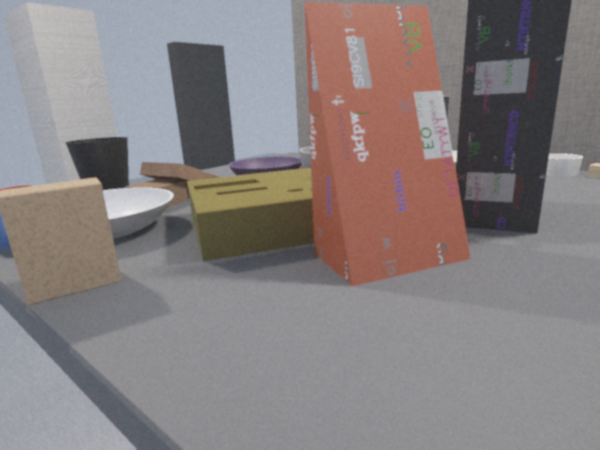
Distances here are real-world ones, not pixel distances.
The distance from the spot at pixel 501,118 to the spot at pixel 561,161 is 30.9 centimeters.
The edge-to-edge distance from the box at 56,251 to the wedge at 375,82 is 15.8 centimeters.
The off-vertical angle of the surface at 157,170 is 23 deg.
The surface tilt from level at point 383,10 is 71 deg.
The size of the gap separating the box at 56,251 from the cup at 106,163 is 28.2 centimeters.
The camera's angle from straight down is 72 deg.
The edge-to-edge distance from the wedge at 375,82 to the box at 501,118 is 4.4 centimeters.
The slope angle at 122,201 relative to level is 46 deg.
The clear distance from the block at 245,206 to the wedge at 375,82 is 2.2 centimeters.
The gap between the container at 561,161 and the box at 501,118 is 16.6 centimeters.
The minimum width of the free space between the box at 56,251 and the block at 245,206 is 6.5 centimeters.
